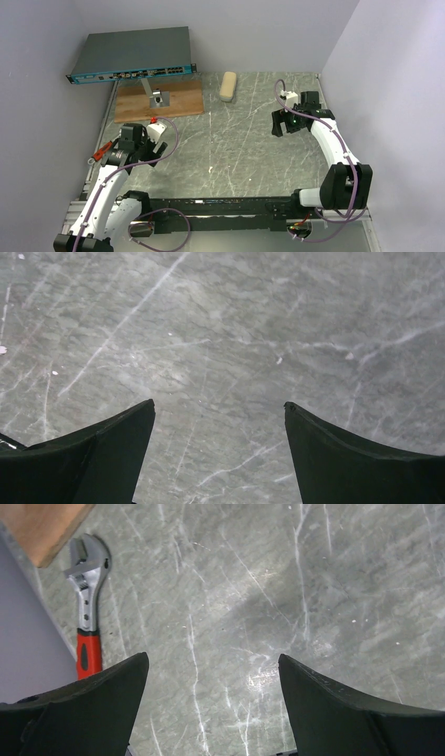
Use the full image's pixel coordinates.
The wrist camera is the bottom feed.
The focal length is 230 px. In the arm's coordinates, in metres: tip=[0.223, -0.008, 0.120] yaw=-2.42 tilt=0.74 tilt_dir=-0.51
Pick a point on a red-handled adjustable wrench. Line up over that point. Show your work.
Red-handled adjustable wrench: at (87, 609)
Where the gripper would land: (245, 628)
Offset right in the image ≈ -0.213 m
Offset up in the image ≈ 0.013 m
Image right, in the arm's axes = (cos(yaw), sin(yaw)) = (cos(-2.42), sin(-2.42)) = (-0.751, -0.661)
Image up, in the arm's axes = (-sin(yaw), cos(yaw)) = (0.661, -0.751)
Move = offset right × image right + offset up × image up = -0.213 × (-0.751, -0.661) + 0.013 × (0.661, -0.751) = (0.169, 0.131) m
New position = tip + move = (0.223, -0.008) + (0.169, 0.131) = (0.392, 0.123) m
Length of the move = √(0.169² + 0.131²) = 0.214 m
Lined up to begin with (within 0.02 m)? 0.214 ≥ 0.02, so no
